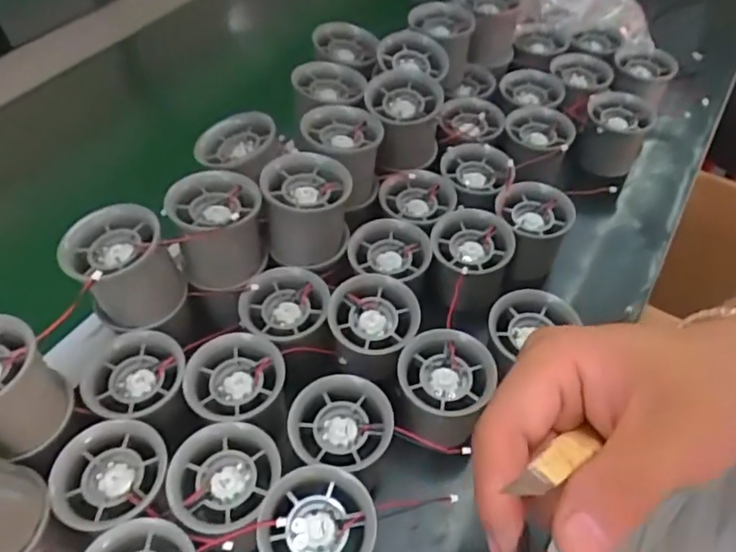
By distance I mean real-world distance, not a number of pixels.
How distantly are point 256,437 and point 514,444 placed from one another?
0.17 metres

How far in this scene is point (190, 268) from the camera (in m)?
0.38

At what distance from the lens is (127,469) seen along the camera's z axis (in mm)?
314

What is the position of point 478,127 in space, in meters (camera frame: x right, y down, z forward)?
(0.092, -0.122, 0.485)

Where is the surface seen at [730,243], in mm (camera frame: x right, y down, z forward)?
(808, -73, 1300)

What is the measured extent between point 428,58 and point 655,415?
0.36 meters

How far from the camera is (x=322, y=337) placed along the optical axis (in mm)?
360

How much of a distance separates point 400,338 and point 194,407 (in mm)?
125

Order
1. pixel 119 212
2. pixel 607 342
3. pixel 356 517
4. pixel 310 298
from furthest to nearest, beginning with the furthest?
pixel 310 298, pixel 119 212, pixel 356 517, pixel 607 342

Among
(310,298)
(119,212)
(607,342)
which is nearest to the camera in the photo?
(607,342)

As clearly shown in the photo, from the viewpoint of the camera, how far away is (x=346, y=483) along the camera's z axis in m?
0.30

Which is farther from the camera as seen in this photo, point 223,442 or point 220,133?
point 220,133

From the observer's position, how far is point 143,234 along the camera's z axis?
35.0cm

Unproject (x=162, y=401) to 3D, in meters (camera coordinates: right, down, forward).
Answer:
(-0.115, 0.070, 0.330)

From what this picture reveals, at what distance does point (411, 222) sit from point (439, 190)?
44 millimetres

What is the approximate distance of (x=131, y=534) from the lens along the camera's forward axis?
285 millimetres

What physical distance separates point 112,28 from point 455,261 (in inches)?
31.39

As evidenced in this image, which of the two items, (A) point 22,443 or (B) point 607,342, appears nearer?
(B) point 607,342

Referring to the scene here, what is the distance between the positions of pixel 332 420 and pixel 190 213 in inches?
5.92

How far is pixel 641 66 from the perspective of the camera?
0.56 meters

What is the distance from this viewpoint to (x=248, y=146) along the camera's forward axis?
1.308 feet

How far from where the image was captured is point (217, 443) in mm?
316

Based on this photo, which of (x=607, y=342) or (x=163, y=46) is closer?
(x=607, y=342)
